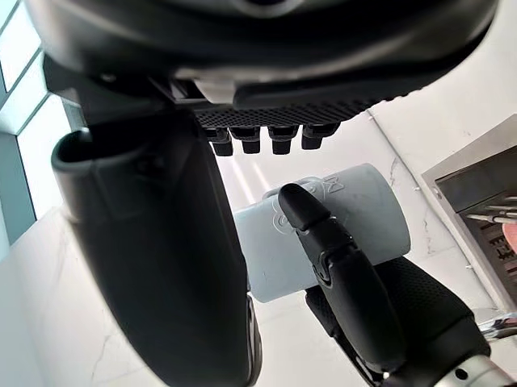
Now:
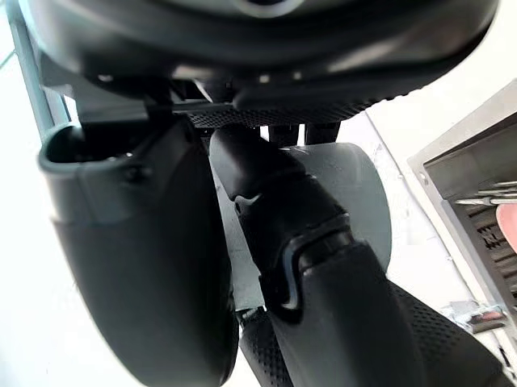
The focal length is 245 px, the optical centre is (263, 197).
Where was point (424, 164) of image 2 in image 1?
[436, 180]
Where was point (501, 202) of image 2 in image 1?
[503, 221]
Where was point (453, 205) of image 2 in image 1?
[465, 218]
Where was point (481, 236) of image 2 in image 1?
[494, 247]
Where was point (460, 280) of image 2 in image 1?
[481, 288]
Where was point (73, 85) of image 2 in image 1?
on the gripper
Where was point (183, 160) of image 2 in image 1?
on the gripper
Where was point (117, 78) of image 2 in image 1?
on the gripper
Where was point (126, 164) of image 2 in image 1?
on the gripper
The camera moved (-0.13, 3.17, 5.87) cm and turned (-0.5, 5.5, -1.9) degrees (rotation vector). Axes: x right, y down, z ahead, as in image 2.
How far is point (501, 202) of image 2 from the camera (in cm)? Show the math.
In image 1: (503, 221)
Lens distortion: small
Corrected for the turn = (503, 221) rotated by (0.5, -5.5, 1.9) degrees = (460, 224)
Disparity in x = 460 − 501 = -41 px
Pixels from centre = 460 − 263 = 197 px
Depth = (focal length × move right − pixels from centre × move ahead) ÷ disparity = (245 × (-0.13) − 197 × 5.87) ÷ (-41) = (-31.85 − 1156.39) ÷ (-41) = -1188.24 ÷ (-41) = 29.0 cm
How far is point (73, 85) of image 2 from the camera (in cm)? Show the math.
In image 1: it moves with the camera, so can't triangulate
Depth by eye ≈ 4.9 cm
